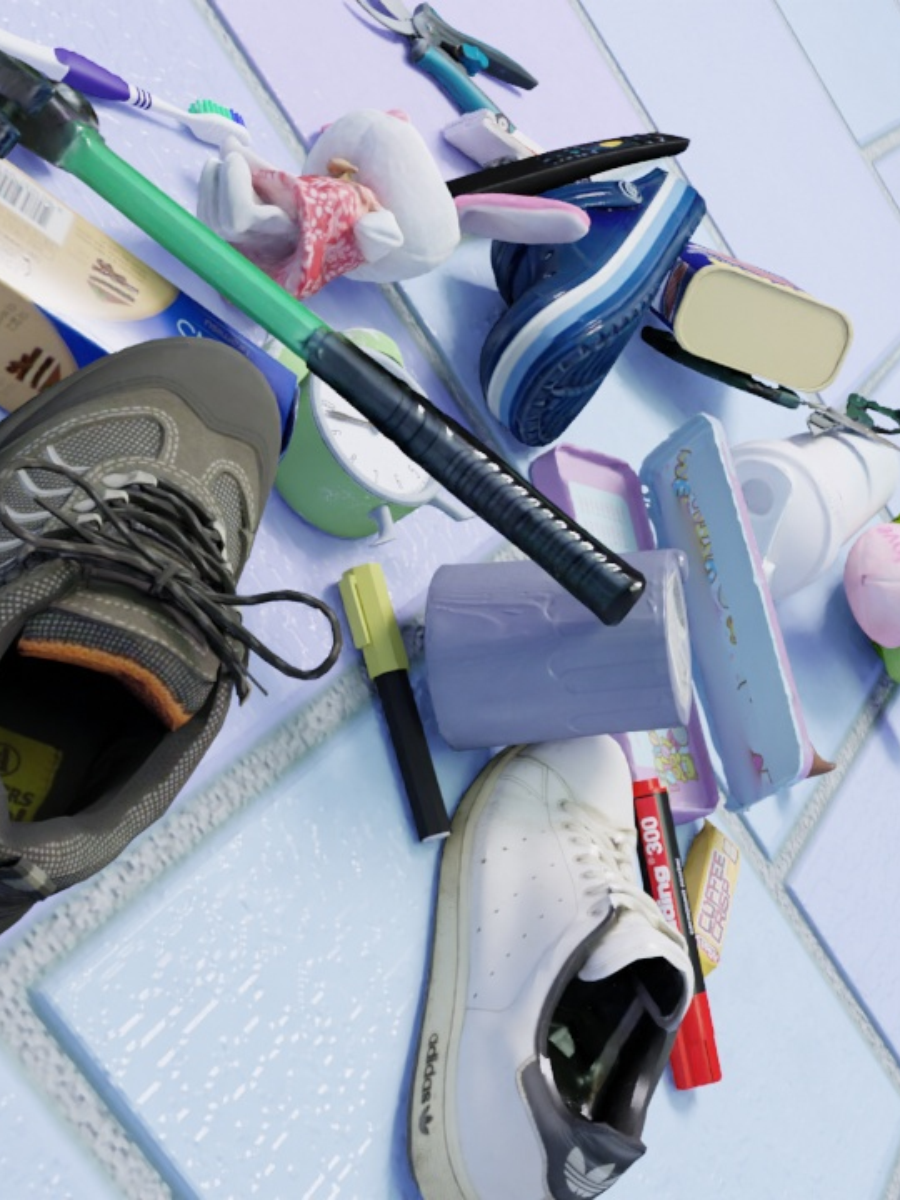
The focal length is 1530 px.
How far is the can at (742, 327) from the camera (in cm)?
97.7
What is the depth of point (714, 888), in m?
0.771
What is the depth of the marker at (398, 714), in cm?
66.2
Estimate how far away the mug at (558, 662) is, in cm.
69.3
